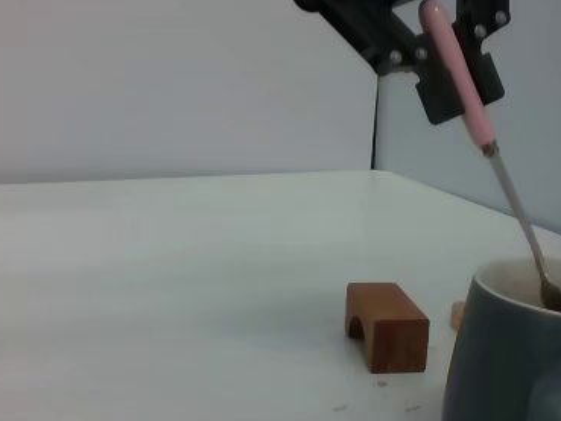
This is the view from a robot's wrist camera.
<question>What's the distance to the pink spoon @ (479, 126) from the camera position? Measure in cm. Round it. Leave out the unit.</question>
<answer>36</answer>
<question>What's the distance to pixel (49, 154) from the camera position? Measure in cm. Round it. Leave out the unit.</question>
<answer>87</answer>
<question>What's the distance to pixel (452, 385) from the camera position? Measure in cm. Round it. Leave out the unit.</question>
<answer>35</answer>
<question>What's the distance to pixel (154, 67) from the camera position? Measure in cm. Round it. Leave out the unit.</question>
<answer>89</answer>
